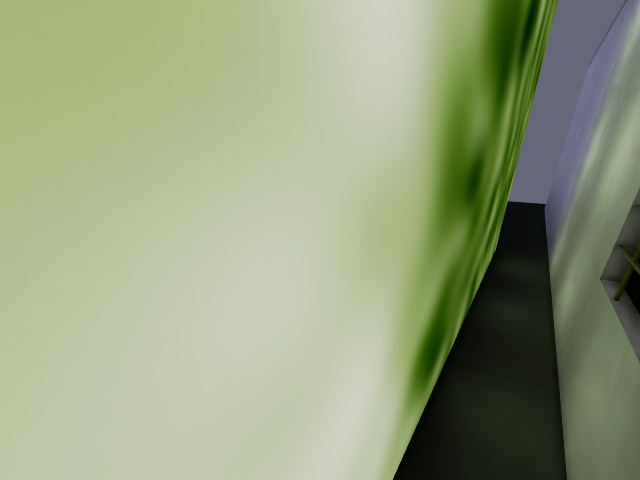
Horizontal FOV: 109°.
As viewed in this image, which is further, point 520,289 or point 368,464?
point 520,289

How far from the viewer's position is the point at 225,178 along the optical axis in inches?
7.58

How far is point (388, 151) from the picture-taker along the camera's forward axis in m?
0.391

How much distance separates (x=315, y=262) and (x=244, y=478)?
0.287m

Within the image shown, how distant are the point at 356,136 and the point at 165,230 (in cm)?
26.0

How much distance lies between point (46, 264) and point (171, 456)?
0.661 feet

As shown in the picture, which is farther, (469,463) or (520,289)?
(520,289)

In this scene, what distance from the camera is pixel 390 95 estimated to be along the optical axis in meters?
0.359

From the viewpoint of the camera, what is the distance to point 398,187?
1.477ft

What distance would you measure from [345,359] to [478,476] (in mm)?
1263

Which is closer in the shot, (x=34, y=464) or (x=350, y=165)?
(x=34, y=464)

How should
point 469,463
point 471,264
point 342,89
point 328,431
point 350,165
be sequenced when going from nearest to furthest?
point 342,89
point 350,165
point 328,431
point 469,463
point 471,264

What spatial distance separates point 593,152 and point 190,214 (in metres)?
3.579

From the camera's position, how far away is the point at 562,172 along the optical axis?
166.72 inches

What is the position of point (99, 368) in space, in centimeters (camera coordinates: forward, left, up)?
(15.5, 15.0, -8.8)

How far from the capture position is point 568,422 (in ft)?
3.848

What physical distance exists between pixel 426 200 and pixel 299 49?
0.484 metres

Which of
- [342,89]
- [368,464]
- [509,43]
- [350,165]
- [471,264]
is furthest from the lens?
[471,264]

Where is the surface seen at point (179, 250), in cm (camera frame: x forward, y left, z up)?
(17.7, 10.9, -0.8)

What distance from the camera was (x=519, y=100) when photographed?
172.9cm

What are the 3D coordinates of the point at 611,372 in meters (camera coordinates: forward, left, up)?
(0.915, -1.171, -0.532)

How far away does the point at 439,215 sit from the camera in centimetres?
71.7

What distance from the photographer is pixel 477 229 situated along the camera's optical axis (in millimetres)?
1458
